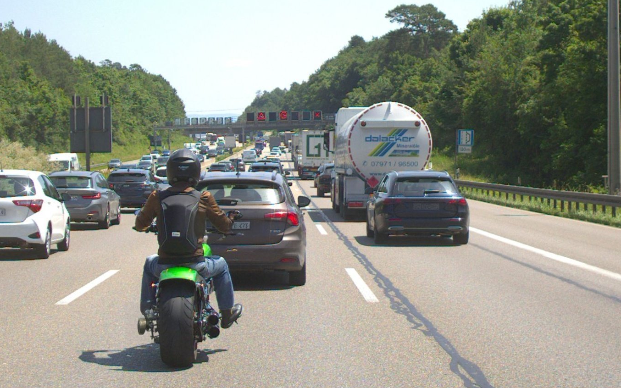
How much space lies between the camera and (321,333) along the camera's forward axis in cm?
1467

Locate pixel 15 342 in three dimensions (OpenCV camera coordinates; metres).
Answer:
(-2.57, 1.28, 13.65)

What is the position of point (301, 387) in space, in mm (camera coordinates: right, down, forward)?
(-66, 1336, 10935)

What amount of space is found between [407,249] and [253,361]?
55.7ft

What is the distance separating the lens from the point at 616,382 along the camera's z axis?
11448mm

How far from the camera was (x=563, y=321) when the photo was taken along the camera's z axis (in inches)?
623

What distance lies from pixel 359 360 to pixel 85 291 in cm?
753

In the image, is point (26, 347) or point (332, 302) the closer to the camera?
point (26, 347)

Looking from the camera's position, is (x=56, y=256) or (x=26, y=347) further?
(x=56, y=256)

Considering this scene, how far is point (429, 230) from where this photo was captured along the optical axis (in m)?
30.6

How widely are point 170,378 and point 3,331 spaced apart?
3.72 meters

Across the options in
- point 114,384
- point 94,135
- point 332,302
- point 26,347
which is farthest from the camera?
point 94,135

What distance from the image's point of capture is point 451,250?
28.7m

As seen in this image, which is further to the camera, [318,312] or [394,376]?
[318,312]

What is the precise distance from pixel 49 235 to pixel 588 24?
5783cm

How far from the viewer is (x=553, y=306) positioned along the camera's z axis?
17.5m

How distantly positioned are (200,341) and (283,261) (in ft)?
26.2

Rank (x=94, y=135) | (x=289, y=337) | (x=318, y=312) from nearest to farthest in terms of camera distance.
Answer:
1. (x=289, y=337)
2. (x=318, y=312)
3. (x=94, y=135)

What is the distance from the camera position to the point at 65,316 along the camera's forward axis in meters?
16.2

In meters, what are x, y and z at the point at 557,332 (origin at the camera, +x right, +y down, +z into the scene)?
(2.31, 1.29, 14.80)

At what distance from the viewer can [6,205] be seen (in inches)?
1007

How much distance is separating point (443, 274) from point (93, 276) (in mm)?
5019

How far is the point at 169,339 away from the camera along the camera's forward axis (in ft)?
37.3
